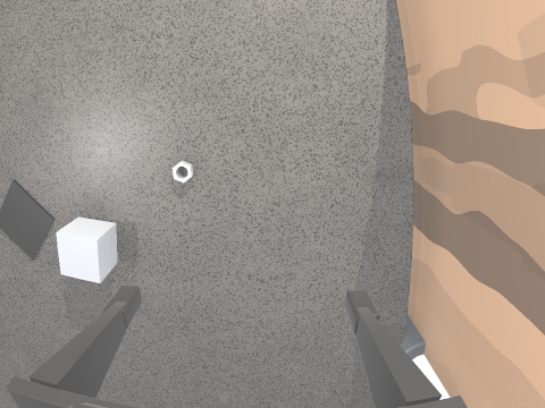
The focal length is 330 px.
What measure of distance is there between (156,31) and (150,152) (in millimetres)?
129

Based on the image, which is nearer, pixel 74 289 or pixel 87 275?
pixel 87 275

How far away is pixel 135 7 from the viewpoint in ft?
0.914

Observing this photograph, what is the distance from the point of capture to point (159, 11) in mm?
282

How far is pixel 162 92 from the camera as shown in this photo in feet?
1.010

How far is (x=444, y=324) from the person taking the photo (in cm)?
34.0

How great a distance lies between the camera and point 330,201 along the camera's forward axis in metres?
0.349

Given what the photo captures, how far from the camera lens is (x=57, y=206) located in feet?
1.105

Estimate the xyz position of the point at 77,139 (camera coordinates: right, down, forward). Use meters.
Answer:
(-0.217, -0.072, 0.316)

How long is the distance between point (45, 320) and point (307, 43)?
1.666ft

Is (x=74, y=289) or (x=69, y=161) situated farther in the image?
(x=74, y=289)

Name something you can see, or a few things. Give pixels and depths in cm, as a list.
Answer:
- nut (177, 173): 32.8 cm
- block (87, 248): 29.9 cm
- tile (24, 220): 33.5 cm

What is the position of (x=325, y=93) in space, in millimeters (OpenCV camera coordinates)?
(54, -112, 316)

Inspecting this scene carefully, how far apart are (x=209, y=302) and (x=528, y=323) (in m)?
0.337

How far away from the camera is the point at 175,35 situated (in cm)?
29.1

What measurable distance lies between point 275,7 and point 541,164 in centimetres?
27.4

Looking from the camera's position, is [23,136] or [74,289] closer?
[23,136]

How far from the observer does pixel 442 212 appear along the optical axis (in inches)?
13.17
